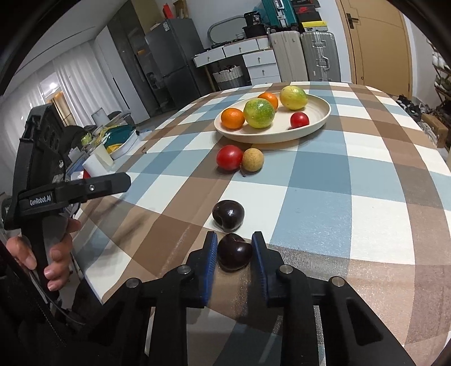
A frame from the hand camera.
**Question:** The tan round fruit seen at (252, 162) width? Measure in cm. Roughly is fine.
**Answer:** 2

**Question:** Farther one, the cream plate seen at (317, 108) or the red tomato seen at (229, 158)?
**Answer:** cream plate

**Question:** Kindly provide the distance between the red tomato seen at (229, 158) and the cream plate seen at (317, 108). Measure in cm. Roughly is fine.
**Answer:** 20

